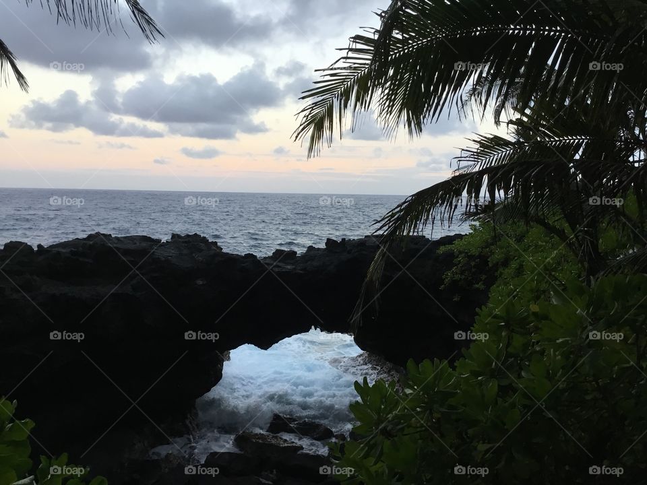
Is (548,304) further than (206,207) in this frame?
No

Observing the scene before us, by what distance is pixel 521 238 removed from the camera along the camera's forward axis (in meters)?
8.61

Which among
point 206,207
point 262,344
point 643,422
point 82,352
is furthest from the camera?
point 206,207

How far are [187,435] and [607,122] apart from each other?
38.3ft

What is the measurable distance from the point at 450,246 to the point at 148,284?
19.9ft

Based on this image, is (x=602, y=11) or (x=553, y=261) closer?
(x=602, y=11)

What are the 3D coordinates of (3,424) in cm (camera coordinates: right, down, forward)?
(-113, 65, 186)

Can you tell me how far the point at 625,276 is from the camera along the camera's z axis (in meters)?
2.70

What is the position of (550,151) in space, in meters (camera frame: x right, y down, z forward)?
(1.92, -0.77, 4.45)

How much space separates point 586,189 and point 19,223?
150 feet

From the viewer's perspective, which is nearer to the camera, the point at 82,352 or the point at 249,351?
the point at 82,352

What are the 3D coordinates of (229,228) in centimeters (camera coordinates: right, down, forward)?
(-750, -116, 4197)

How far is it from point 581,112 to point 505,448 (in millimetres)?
3238

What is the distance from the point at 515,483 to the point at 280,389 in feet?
46.1

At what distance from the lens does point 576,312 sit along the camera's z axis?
2244 millimetres

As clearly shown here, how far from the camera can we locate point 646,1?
10.3ft

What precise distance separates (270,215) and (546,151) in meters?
50.5

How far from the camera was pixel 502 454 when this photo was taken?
2.11m

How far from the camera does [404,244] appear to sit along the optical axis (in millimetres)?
4047

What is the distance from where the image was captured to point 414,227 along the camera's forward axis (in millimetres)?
3941

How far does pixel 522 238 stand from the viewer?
8.63 metres

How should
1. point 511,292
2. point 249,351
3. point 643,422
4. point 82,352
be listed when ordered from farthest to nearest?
point 249,351, point 82,352, point 511,292, point 643,422

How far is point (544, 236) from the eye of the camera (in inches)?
298
